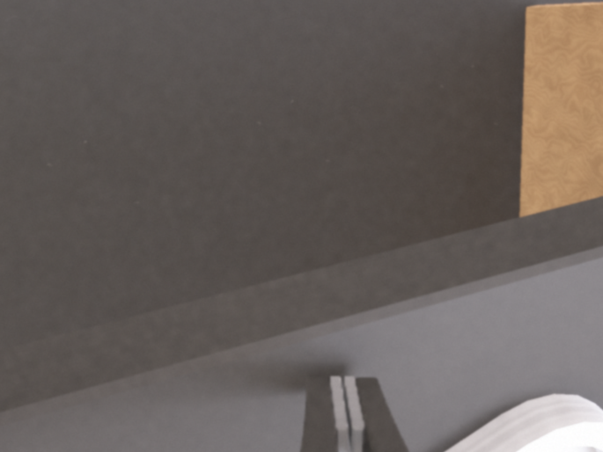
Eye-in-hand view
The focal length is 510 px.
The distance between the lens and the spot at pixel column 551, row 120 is 79.3 centimeters.
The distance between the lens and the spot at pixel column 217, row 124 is 73.9 centimeters.
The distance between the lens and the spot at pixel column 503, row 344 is 13.4 centimeters.
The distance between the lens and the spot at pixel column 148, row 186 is 74.7 centimeters.
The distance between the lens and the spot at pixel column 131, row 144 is 72.0 centimeters.
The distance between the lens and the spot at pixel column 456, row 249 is 14.2 centimeters.
